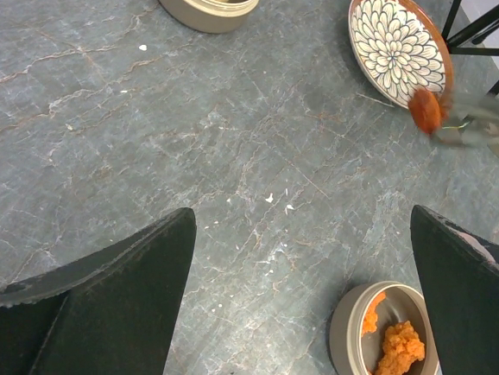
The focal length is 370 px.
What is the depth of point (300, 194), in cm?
42.5
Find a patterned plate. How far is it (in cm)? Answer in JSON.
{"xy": [398, 44], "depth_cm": 58.5}
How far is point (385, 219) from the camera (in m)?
0.479
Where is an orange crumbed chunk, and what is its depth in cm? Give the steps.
Pixel: (403, 348)
Opposite edges: (382, 348), (424, 348)
Apparent size = 424 − 382 = 42 px
Physical size ≈ 4.3 cm
Distance = focal length × physical size / apparent size = 370 × 4.3 / 42 = 37.9 cm
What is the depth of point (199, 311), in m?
0.335
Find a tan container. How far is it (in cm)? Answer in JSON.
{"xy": [207, 15], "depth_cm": 38.9}
